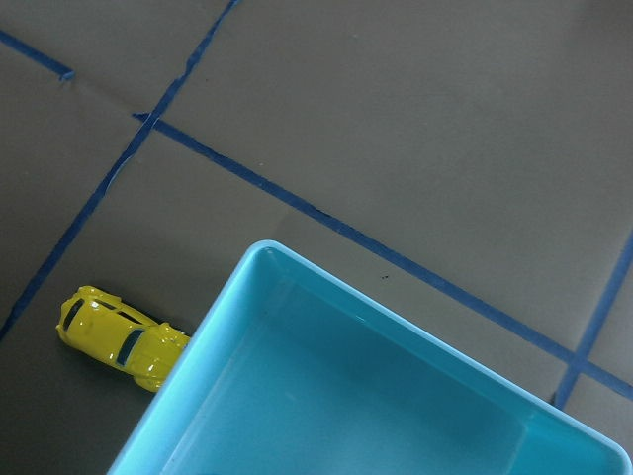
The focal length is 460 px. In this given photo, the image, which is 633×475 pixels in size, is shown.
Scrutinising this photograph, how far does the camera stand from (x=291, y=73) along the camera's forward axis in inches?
16.18

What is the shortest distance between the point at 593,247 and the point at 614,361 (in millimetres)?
90

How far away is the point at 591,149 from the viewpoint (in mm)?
390

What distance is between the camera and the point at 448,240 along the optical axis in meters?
0.378

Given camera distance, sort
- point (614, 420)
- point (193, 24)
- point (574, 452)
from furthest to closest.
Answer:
point (193, 24), point (614, 420), point (574, 452)

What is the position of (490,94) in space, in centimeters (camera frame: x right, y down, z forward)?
(15.1, -12.4, 40.2)

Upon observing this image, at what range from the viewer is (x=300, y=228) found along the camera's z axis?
383 millimetres

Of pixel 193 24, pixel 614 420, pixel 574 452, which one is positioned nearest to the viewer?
pixel 574 452

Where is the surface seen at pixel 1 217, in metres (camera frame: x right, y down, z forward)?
(-0.271, -0.016, 0.390)

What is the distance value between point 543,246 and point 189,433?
319mm

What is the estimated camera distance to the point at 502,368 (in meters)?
0.359

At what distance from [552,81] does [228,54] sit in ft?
0.949

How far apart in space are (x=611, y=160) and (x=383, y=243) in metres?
0.208

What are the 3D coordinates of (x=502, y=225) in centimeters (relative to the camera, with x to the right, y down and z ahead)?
(15.4, -0.9, 38.0)

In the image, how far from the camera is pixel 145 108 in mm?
407

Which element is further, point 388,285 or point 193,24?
point 193,24

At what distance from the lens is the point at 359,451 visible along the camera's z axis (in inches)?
13.66

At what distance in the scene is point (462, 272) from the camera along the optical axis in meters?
0.373

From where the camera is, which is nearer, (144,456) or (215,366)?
(144,456)

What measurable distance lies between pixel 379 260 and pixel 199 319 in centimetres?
15.4

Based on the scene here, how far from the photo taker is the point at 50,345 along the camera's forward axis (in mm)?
368

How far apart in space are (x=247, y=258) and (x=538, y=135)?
0.912 ft

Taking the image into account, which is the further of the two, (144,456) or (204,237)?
(204,237)
